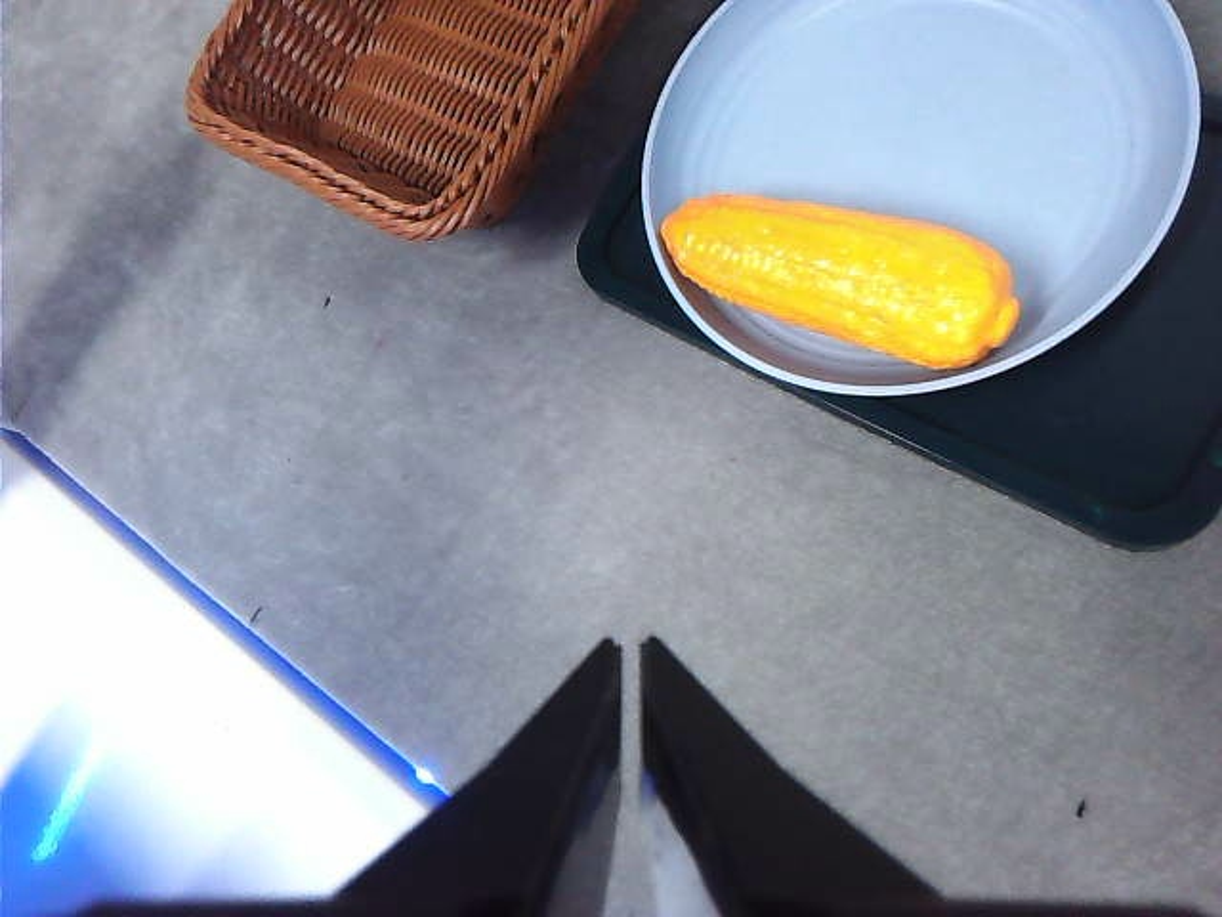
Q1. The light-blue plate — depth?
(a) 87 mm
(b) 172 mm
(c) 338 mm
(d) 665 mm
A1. c

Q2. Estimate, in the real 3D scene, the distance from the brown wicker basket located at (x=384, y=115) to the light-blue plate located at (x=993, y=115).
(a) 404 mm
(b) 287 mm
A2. b

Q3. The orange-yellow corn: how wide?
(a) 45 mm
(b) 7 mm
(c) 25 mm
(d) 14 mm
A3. a

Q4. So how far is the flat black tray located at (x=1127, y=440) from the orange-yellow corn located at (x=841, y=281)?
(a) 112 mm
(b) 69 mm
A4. a

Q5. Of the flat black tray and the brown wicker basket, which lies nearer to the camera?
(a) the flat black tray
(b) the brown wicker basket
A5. a

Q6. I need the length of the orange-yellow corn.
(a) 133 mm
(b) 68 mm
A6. a

